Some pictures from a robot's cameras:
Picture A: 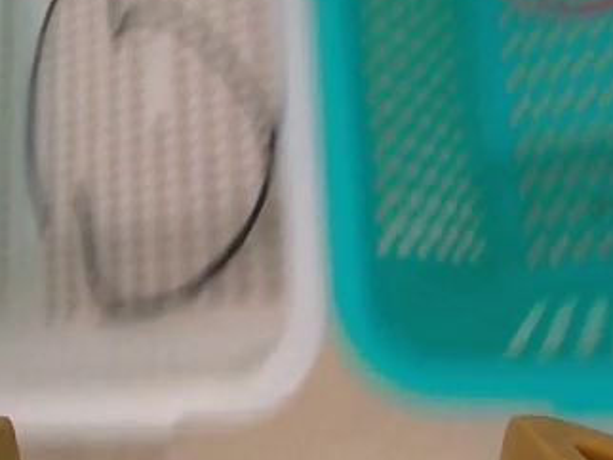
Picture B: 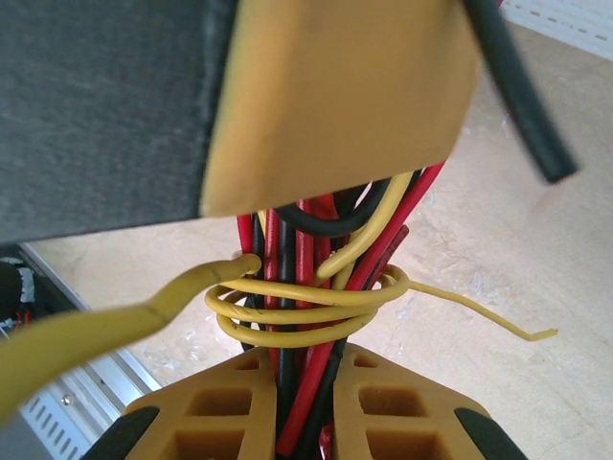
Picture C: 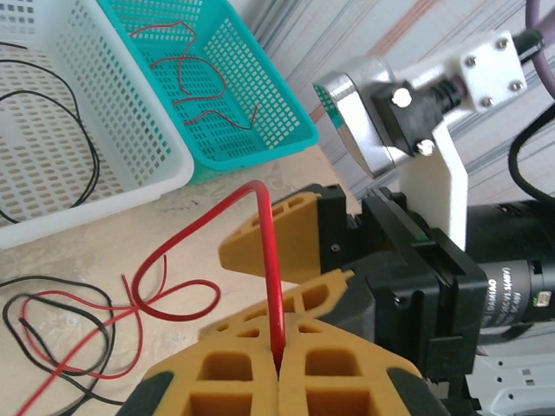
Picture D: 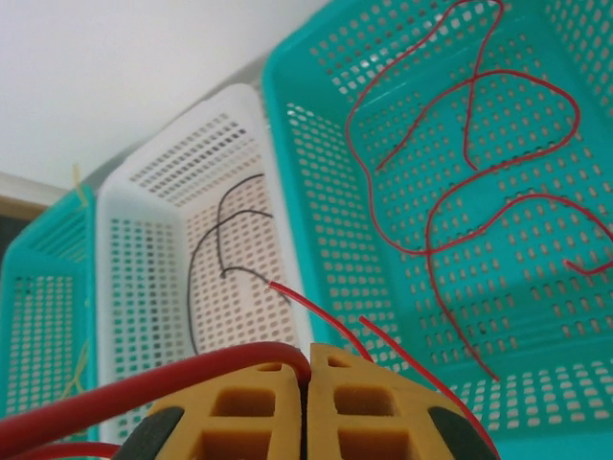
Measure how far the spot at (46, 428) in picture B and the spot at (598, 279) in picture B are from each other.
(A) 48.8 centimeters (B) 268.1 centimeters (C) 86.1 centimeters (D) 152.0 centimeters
A
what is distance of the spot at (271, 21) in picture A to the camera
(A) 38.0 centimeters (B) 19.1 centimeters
A
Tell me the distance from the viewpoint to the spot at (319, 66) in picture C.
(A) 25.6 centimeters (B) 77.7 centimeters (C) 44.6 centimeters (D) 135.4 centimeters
B
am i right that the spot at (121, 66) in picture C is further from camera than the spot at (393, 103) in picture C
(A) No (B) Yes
B
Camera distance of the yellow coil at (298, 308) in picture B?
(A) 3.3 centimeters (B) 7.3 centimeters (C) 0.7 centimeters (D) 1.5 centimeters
B
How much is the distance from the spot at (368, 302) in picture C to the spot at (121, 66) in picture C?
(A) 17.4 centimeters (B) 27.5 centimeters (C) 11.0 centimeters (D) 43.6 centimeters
D
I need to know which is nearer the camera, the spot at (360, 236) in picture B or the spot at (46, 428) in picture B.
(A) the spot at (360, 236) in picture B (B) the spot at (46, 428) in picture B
A
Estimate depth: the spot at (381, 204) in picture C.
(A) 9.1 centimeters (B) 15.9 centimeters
B
